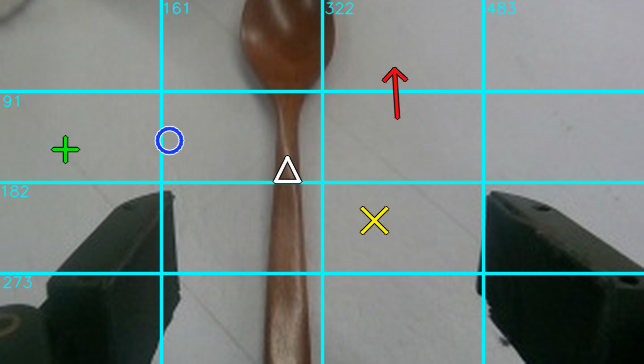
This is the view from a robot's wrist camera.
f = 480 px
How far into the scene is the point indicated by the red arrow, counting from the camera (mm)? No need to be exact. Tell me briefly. 226 mm, roughly.
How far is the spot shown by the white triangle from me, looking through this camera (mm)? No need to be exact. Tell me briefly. About 194 mm.
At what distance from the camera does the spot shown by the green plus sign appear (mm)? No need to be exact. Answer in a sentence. The camera is 193 mm from the spot shown by the green plus sign.
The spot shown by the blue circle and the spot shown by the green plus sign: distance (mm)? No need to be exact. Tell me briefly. approx 43 mm
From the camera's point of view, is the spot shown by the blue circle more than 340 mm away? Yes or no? No
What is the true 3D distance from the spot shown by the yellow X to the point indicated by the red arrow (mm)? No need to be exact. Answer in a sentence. The distance is about 75 mm.
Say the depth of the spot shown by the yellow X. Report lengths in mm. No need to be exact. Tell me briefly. Maybe 193 mm.
